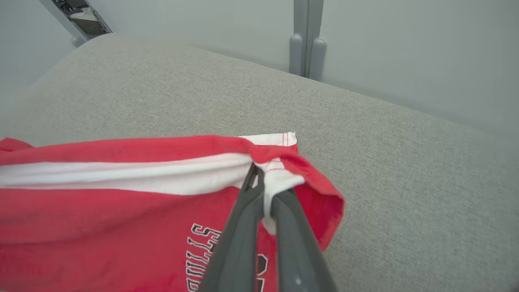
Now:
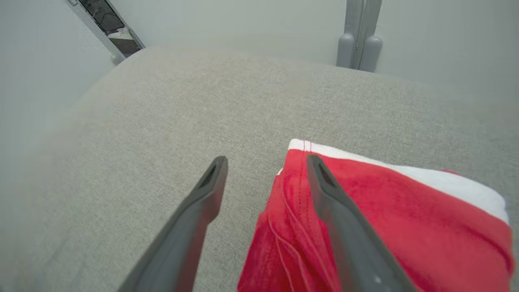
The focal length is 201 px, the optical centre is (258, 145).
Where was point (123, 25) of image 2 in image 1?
[87, 5]
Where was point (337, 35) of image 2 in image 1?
[288, 34]
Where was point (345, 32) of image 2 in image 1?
[295, 33]
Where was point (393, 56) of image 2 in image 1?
[336, 57]
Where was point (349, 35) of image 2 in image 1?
[298, 35]
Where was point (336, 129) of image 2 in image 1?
[243, 123]
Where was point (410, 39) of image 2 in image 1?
[350, 44]
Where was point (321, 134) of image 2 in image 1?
[230, 127]
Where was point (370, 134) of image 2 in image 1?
[267, 128]
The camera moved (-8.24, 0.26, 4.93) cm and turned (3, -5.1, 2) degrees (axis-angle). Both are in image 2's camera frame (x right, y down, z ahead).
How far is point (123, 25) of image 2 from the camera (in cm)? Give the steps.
Same point in image 1: (87, 5)
Lens distortion: too large to triangulate
Estimated depth ≈ 94.1 cm
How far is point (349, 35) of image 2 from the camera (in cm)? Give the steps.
Same point in image 1: (298, 35)
Lens distortion: small
Without the rotation = (298, 35) rotated by (-3, 5.1, -2) degrees = (312, 45)
Parallax in x = 312 - 349 = -37 px
Pixels from centre = 312 - 258 = 54 px
Depth = (focal length × move right - pixels from centre × move ahead) / parallax = (201 × (-8.24) - 54 × 4.93) / (-37) = (-1656.24 - 266.22) / (-37) = -1922.46 / (-37) = 52.0 cm
